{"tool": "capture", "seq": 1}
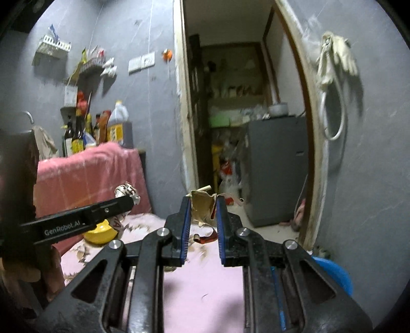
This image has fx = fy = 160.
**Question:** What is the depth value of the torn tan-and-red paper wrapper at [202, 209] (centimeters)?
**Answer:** 12.6 cm.

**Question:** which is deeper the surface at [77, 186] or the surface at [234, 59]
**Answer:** The surface at [234, 59] is the more distant one.

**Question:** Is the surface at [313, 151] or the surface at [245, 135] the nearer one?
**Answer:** That would be the surface at [313, 151].

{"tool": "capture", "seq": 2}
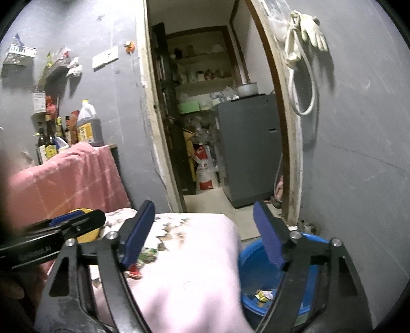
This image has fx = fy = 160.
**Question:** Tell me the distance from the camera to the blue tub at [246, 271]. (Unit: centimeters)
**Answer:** The camera is 35.4 cm from the blue tub at [246, 271].

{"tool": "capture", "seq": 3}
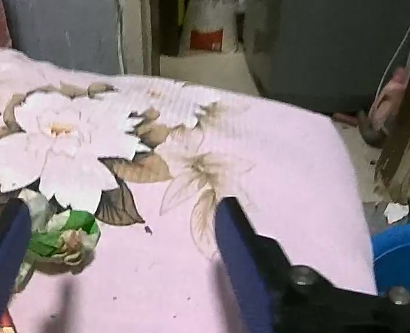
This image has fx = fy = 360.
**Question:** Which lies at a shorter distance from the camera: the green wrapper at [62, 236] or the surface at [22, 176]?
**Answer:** The green wrapper at [62, 236] is closer to the camera.

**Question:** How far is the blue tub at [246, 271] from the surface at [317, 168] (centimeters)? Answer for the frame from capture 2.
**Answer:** About 70.7 cm apart.

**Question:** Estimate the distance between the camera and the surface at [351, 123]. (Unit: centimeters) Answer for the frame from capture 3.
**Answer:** Maybe 116.3 cm.

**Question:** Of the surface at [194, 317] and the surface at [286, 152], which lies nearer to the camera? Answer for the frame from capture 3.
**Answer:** The surface at [194, 317] sits closer.

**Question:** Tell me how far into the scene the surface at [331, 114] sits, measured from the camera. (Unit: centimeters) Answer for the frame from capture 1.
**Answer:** The depth is 58.9 cm.

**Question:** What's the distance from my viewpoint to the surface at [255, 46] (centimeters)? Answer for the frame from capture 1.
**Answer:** Somewhere near 164.6 cm.

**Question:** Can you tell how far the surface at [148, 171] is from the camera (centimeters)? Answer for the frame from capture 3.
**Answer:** Its depth is about 19.4 cm.

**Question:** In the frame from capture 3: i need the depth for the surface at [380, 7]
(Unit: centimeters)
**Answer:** It's roughly 90.9 cm from the lens.

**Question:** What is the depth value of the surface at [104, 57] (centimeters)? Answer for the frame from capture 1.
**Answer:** That's 73.2 cm.

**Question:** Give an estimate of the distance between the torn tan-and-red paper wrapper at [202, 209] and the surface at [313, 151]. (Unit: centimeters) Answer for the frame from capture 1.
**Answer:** I'd say 86.9 cm.

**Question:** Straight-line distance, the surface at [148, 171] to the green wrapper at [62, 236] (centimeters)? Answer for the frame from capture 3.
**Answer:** ~6.3 cm

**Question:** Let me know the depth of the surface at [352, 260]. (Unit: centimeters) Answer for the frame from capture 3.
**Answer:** About 17.5 cm from the camera.

